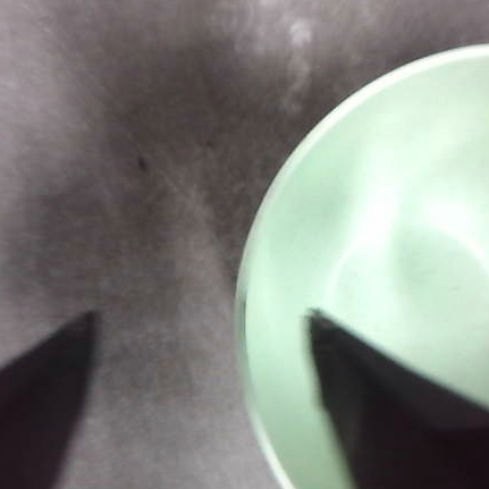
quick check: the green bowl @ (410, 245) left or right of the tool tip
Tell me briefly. Compared with the jaws, the green bowl @ (410, 245) is off to the right.
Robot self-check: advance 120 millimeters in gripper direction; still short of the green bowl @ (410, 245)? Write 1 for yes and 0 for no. 0
